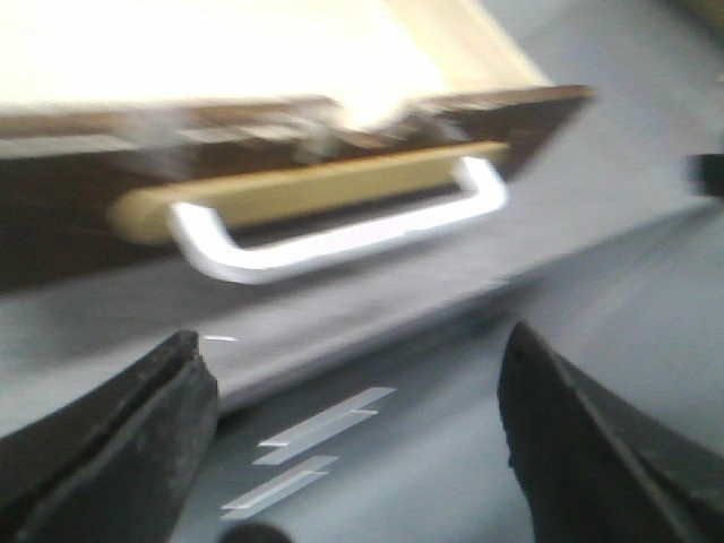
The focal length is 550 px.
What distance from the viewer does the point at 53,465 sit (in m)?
0.066

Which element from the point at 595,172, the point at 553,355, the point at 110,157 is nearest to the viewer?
the point at 553,355

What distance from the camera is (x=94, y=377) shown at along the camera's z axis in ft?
0.982

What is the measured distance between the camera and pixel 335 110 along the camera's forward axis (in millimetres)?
211

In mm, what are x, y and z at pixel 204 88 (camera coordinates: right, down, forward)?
(-82, -81, 287)

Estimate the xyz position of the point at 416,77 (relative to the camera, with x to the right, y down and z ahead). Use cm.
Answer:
(3.7, -11.6, 38.1)

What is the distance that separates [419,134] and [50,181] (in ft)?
0.487

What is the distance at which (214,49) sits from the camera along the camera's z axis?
12.10 inches

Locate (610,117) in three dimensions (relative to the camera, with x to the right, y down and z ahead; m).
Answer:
(0.327, -0.171, 0.739)

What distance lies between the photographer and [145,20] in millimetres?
297

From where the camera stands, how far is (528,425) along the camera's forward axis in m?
0.101

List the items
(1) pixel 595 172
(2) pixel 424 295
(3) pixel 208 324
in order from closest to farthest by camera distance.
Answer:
(3) pixel 208 324 → (2) pixel 424 295 → (1) pixel 595 172

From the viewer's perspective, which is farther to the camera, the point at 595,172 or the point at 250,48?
the point at 595,172

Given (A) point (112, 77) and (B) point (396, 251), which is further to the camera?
(B) point (396, 251)

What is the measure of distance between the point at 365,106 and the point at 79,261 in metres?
0.196

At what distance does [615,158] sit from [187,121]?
0.615 metres

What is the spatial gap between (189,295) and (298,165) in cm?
16.6

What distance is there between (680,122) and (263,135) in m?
0.806

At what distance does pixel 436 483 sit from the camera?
1.009 meters

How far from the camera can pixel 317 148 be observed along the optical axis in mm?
215

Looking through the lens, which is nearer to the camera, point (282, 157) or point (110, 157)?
point (110, 157)

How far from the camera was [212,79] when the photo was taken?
11.53 inches

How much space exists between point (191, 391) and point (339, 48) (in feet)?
1.004
